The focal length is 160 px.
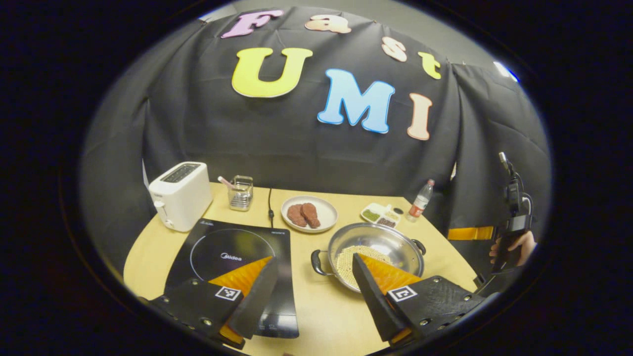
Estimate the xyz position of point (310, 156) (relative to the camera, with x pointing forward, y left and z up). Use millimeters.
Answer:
(757, 23, 128)

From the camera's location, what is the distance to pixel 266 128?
65.4 centimetres

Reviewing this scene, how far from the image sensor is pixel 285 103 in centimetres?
60.9

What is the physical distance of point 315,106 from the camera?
0.64m

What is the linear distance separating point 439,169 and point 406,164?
0.39 metres

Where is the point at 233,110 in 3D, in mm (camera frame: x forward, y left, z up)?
(579, 370, 360)

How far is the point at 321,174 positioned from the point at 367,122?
386 mm

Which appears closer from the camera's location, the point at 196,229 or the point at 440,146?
the point at 196,229

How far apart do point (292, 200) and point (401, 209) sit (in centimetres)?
59.0

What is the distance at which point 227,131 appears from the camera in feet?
2.05

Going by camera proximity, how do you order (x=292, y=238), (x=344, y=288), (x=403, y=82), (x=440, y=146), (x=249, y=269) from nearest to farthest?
(x=249, y=269), (x=344, y=288), (x=292, y=238), (x=403, y=82), (x=440, y=146)

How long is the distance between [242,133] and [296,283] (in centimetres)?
69.3

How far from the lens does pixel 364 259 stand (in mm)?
127

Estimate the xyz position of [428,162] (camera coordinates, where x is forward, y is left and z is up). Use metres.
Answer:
(0.889, -0.786, 0.140)

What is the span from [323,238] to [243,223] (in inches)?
11.20

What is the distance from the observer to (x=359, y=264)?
0.12 meters

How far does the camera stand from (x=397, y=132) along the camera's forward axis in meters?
0.76

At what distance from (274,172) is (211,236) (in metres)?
0.49

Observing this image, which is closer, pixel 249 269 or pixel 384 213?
pixel 249 269

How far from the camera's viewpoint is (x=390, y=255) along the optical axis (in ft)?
1.36

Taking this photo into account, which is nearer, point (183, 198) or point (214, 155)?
point (183, 198)

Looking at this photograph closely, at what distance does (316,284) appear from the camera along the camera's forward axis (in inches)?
12.32

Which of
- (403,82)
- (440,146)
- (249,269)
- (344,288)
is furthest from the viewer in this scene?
(440,146)
